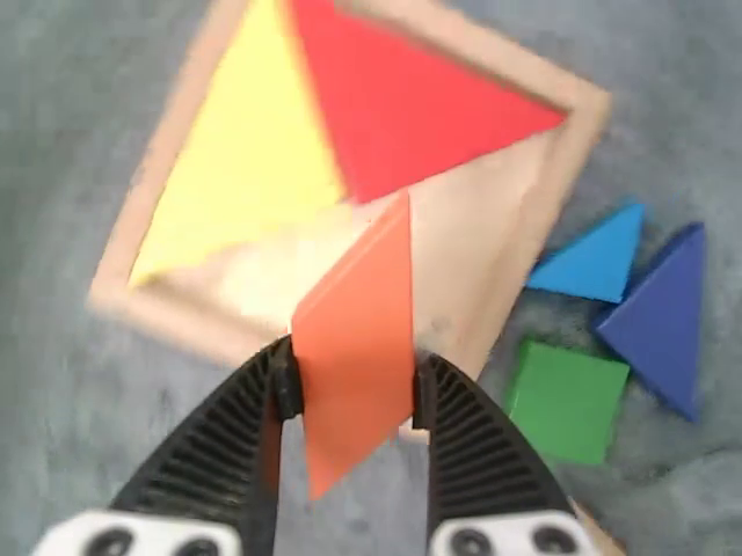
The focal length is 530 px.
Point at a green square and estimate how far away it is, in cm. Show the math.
Pixel: (568, 401)
Endpoints: (512, 388), (613, 419)
Size in pixels = √((613 - 512)² + (419 - 388)²) = 106 px
Physical size ≈ 3.4 cm
Distance from the camera = focal length × physical size / size in pixels = 530 × 3.4 / 106 = 17.0 cm
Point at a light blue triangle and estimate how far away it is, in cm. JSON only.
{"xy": [590, 262], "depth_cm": 16.5}
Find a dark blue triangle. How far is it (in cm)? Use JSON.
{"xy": [661, 317], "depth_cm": 16.8}
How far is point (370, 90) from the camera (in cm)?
15.7
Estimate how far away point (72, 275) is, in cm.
16.7
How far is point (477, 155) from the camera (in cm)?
15.9
